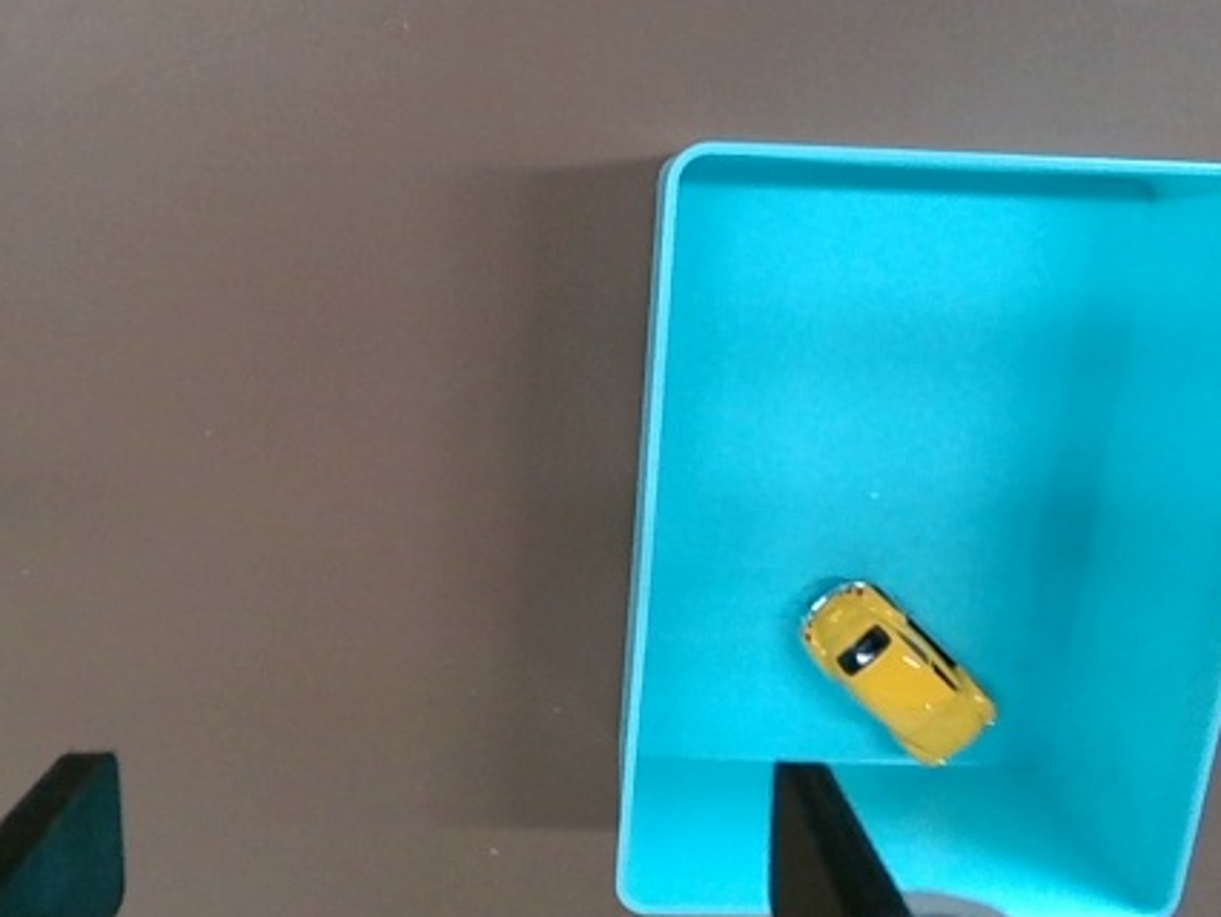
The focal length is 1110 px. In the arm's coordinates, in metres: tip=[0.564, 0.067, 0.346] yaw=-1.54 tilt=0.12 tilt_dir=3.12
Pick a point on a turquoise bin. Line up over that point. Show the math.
Turquoise bin: at (990, 385)
Going straight down, the gripper lands at: (501, 335)
Offset right in the image ≈ 0.224 m
Offset up in the image ≈ -0.026 m
Image right, in the arm's axes = (cos(yaw), sin(yaw)) = (cos(-1.54), sin(-1.54)) = (0.031, -1.000)
Image up, in the arm's axes = (-sin(yaw), cos(yaw)) = (1.000, 0.031)
Move = offset right × image right + offset up × image up = 0.224 × (0.031, -1.000) + (-0.026) × (1.000, 0.031) = (-0.019, -0.225) m
Goal = tip + move = (0.564, 0.067) + (-0.019, -0.225) = (0.545, -0.158) m
Length of the move = √((-0.019)² + (-0.225)²) = 0.226 m
Lined up to begin with (within 0.02 m)? 0.226 ≥ 0.02, so no
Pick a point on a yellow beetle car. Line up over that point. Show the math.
Yellow beetle car: at (861, 637)
Going straight down, the gripper lands at: (501, 335)
Offset right in the image ≈ 0.163 m
Offset up in the image ≈ -0.137 m
Image right, in the arm's axes = (cos(yaw), sin(yaw)) = (cos(-1.54), sin(-1.54)) = (0.031, -1.000)
Image up, in the arm's axes = (-sin(yaw), cos(yaw)) = (1.000, 0.031)
Move = offset right × image right + offset up × image up = 0.163 × (0.031, -1.000) + (-0.137) × (1.000, 0.031) = (-0.132, -0.167) m
Goal = tip + move = (0.564, 0.067) + (-0.132, -0.167) = (0.432, -0.100) m
Length of the move = √((-0.132)² + (-0.167)²) = 0.213 m
Lined up to begin with (within 0.02 m)? 0.213 ≥ 0.02, so no
